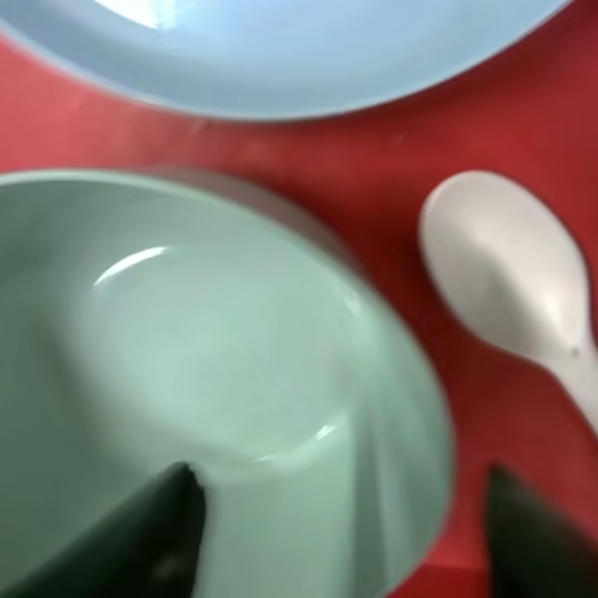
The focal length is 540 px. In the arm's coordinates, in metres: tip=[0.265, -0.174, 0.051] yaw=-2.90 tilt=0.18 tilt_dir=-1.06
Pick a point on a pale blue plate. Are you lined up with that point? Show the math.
Pale blue plate: pixel (223, 58)
Spot straight below the gripper: (351, 373)
Error right in the image ~ -0.030 m
Error up in the image ~ 0.078 m
Image right, in the arm's axes = (cos(yaw), sin(yaw)) = (cos(-2.90), sin(-2.90)) = (-0.971, -0.239)
Image up, in the arm's axes = (-sin(yaw), cos(yaw)) = (0.239, -0.971)
Move = error right * image right + error up * image up = -0.030 * (-0.971, -0.239) + 0.078 * (0.239, -0.971) = (0.048, -0.069) m
Target = tip + move = (0.265, -0.174) + (0.048, -0.069) = (0.313, -0.243) m
Length of the move = sqrt(0.048**2 + (-0.069)**2) = 0.084 m
Lined up (within 0.02 m)? 0.084 >= 0.02, so no
